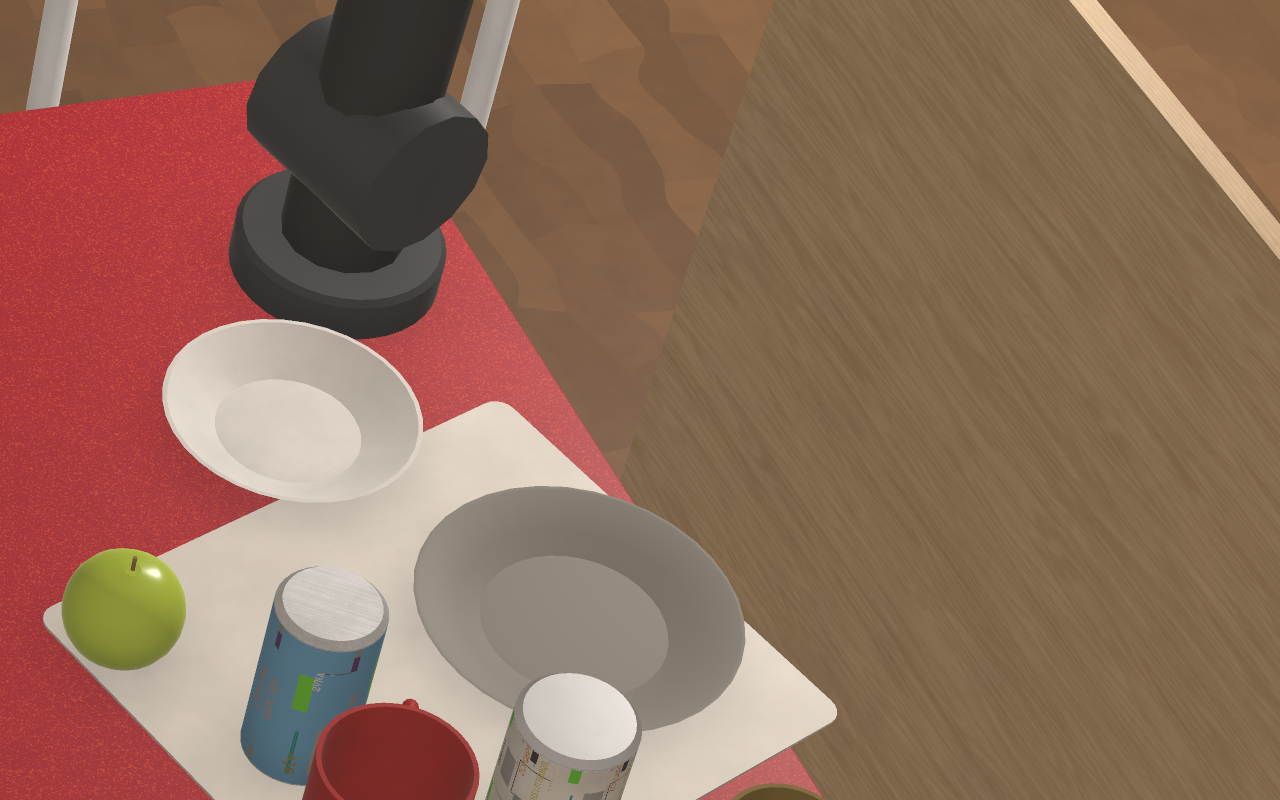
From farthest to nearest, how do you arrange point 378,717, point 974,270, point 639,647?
point 974,270
point 639,647
point 378,717

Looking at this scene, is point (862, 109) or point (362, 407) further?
point (862, 109)

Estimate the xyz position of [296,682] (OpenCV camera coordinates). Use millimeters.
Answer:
(-194, 159, 2421)

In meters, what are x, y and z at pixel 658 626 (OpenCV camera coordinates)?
(0.011, 0.139, 2.639)

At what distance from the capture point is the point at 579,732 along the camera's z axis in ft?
7.905

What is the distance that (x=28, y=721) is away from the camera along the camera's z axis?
2471 mm

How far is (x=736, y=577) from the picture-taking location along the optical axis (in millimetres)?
3340

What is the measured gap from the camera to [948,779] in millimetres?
3114

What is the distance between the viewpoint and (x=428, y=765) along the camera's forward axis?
2.411 metres

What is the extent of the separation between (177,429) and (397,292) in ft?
0.654

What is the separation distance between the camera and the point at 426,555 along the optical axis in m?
2.614

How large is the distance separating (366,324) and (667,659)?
0.318m

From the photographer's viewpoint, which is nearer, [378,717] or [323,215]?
[378,717]

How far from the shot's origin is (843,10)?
10.086 ft

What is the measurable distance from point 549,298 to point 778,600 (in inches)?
24.47

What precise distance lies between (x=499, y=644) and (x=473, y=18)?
159.3 centimetres

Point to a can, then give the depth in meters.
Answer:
(311,667), 2.410 meters

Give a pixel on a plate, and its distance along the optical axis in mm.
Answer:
(579, 600), 2640 mm

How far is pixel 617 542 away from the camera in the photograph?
267.6 centimetres
